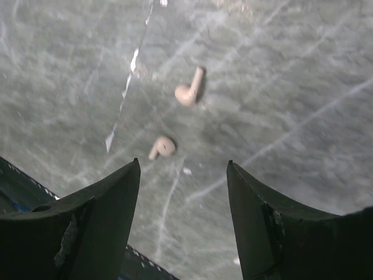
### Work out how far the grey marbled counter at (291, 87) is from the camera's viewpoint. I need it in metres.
0.165 metres

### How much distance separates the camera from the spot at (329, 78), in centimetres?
15.5 centimetres

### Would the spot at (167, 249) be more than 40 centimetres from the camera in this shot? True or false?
false

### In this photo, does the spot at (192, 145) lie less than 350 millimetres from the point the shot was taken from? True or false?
true

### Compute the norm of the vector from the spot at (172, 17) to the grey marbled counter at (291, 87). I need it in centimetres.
10.4 centimetres

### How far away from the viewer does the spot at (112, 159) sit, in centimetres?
24.2 centimetres

